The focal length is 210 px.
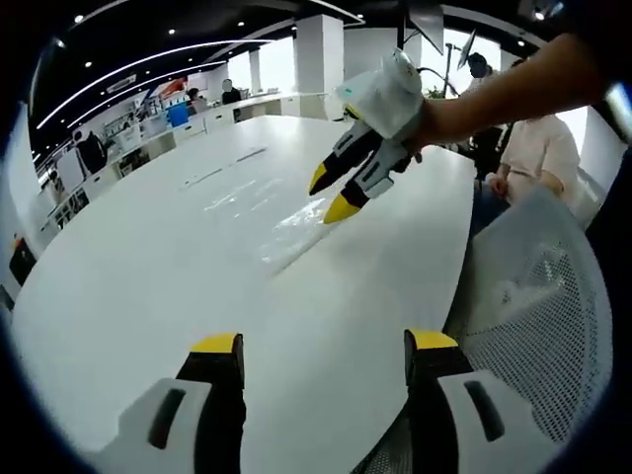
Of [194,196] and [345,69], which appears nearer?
[194,196]

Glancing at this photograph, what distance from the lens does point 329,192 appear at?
391 mm

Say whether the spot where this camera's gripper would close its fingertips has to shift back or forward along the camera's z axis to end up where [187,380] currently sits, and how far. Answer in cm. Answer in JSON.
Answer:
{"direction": "back", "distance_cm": 7.1}

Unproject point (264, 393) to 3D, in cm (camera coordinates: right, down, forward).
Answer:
(-5.3, 13.9, 14.6)

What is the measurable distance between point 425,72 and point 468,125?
4.813 m

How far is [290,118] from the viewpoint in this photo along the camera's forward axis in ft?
3.324

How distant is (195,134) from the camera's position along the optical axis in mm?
1799

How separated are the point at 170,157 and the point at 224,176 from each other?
1.744 ft

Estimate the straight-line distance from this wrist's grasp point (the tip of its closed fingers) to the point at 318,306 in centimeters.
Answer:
9.5

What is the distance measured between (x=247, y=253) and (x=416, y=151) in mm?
252

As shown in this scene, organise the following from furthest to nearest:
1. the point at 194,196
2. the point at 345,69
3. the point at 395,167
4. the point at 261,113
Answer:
the point at 345,69
the point at 261,113
the point at 194,196
the point at 395,167

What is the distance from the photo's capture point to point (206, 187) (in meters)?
0.437

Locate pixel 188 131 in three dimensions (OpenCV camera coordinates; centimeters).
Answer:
(-146.8, -117.5, 171.8)

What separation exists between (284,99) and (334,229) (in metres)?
3.198

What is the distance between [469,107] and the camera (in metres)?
0.154

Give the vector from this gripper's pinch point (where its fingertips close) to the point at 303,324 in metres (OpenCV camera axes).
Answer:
(-0.017, 0.037, 0.077)

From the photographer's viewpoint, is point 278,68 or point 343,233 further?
point 278,68

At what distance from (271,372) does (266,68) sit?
636.4 centimetres

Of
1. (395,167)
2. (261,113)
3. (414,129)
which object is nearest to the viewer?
(414,129)

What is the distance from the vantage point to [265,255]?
27.4cm

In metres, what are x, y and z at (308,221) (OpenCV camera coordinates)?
(-0.022, -0.027, 0.325)

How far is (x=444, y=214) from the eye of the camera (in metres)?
0.339

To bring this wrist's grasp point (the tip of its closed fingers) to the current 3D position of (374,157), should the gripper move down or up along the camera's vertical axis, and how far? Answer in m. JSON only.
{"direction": "up", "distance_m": 0.141}

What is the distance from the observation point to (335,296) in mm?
226

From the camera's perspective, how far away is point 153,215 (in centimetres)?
36.1

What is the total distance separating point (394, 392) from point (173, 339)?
24.0cm
